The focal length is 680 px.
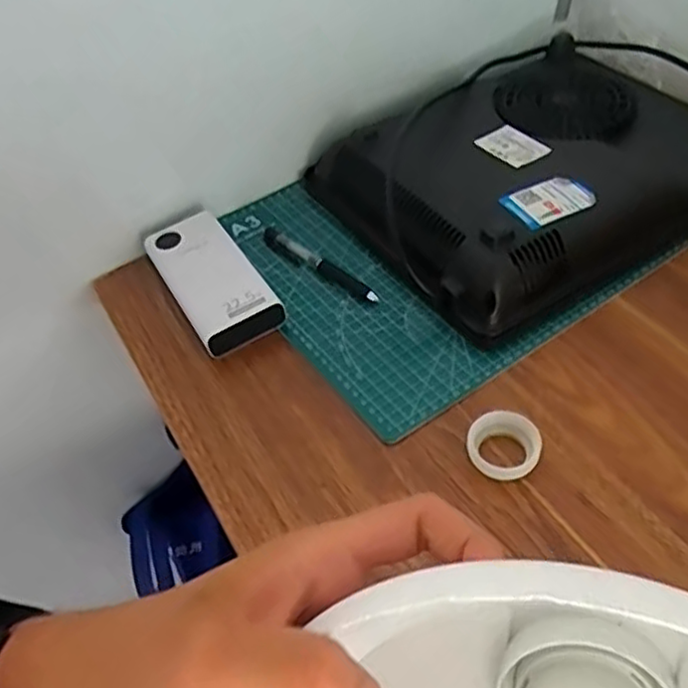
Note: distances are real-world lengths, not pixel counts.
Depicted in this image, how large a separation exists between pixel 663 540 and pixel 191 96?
432 millimetres

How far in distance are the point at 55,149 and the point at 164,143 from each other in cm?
10.8

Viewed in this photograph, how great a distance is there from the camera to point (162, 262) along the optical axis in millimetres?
589

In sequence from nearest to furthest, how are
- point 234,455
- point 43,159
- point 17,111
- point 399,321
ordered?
point 17,111, point 43,159, point 234,455, point 399,321

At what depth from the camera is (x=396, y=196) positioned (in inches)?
20.19

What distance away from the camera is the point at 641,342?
50.3 cm

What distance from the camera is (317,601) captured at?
7.97 inches

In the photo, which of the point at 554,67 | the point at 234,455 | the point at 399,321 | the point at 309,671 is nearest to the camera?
the point at 309,671

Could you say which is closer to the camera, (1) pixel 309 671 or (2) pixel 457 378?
(1) pixel 309 671

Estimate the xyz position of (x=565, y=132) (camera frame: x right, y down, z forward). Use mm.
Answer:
(193, -185, 598)

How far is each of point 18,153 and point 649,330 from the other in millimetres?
444

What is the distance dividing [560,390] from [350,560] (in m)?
0.315

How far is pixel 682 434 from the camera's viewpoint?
450mm

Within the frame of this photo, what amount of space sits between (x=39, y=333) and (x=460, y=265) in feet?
1.244

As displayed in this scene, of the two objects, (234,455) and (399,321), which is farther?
(399,321)

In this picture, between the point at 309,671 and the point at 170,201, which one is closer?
the point at 309,671

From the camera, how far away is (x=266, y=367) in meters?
0.514

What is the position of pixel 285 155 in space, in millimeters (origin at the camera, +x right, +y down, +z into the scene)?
(-54, -176, 641)

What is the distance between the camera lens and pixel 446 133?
65.5cm

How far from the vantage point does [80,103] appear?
40.1 centimetres

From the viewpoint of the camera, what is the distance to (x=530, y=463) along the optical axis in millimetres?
434

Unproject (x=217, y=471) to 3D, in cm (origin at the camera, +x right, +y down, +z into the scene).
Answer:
(-8.6, 8.7, 46.4)

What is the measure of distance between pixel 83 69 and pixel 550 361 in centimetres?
35.8
